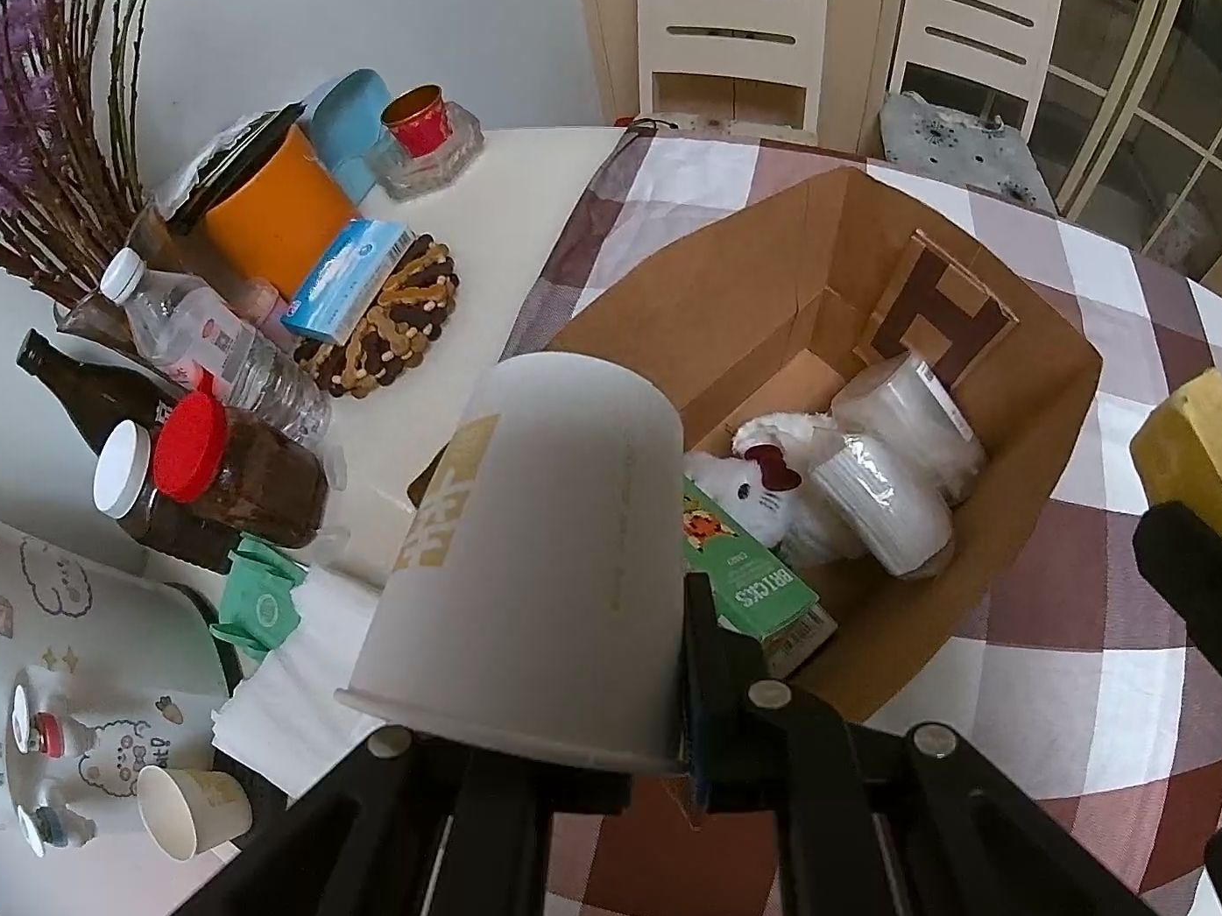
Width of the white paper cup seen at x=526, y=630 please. 51 millimeters
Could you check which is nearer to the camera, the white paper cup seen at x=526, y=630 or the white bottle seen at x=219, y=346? the white paper cup
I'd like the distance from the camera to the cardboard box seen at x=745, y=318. 258 millimeters
